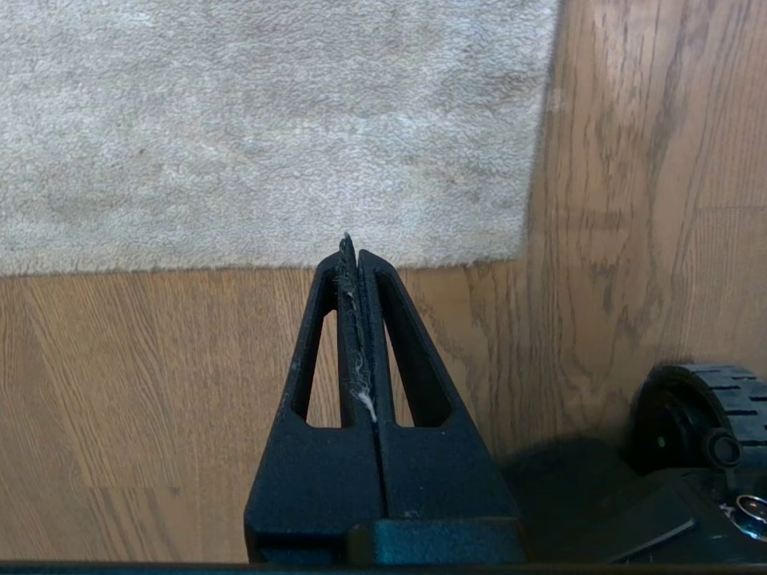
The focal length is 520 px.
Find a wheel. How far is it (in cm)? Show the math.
Pixel: (705, 402)
Opposite edges: (712, 365), (717, 466)
Apparent size = √((717 − 712)² + (466 − 365)²) = 101 px
Physical size ≈ 8.8 cm
Depth = focal length × physical size / apparent size = 520 × 8.8 / 101 = 45.3 cm
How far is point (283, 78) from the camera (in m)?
0.420
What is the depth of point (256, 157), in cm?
44.7
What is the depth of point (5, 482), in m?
0.634
